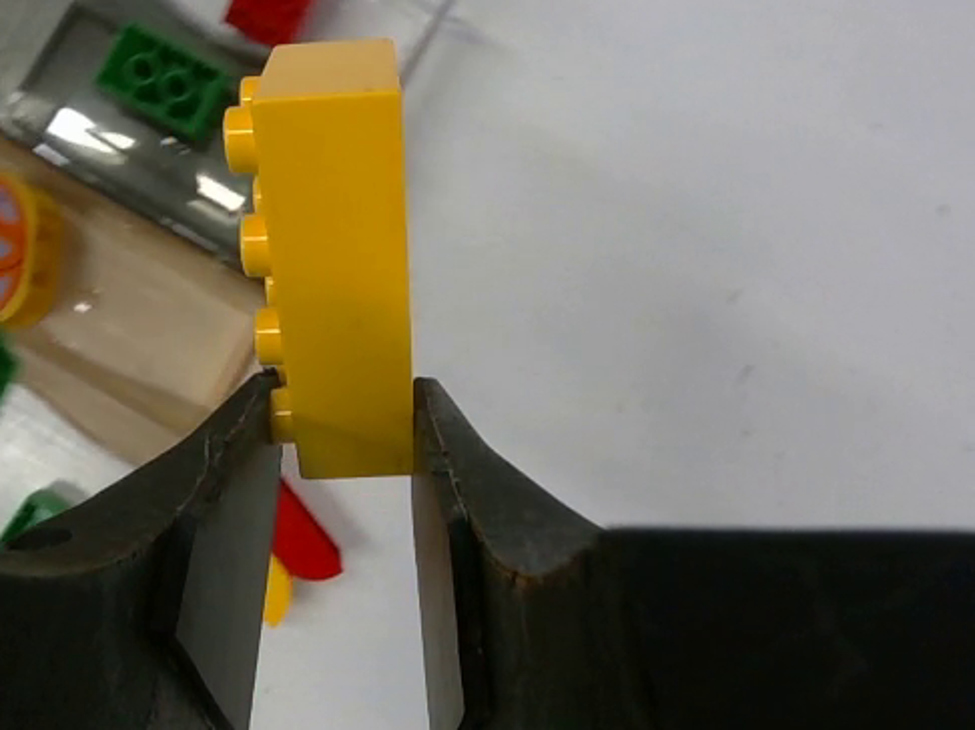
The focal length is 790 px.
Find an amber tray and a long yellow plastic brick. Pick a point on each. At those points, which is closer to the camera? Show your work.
Amber tray: at (167, 351), depth ≈ 35.5 cm
Long yellow plastic brick: at (330, 243), depth ≈ 11.1 cm
Compare the depths: 11.1 < 35.5
Closer: long yellow plastic brick
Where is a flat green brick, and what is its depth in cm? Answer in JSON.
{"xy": [163, 77], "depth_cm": 33.8}
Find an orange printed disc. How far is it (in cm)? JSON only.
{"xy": [3, 243], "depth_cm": 31.7}
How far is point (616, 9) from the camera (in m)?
0.383
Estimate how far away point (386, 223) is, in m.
0.109
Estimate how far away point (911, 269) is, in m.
0.389
